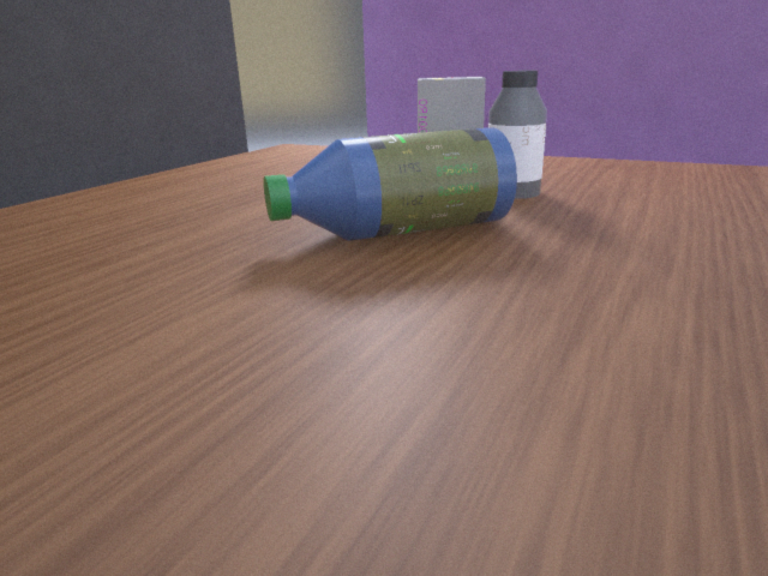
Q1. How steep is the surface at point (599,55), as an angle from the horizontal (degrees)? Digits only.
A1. 90

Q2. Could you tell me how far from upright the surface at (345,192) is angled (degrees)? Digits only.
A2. 9

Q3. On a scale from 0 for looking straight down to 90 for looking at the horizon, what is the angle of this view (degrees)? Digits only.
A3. 67

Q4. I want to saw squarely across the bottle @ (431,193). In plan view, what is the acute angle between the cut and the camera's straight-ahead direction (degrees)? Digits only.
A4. 20

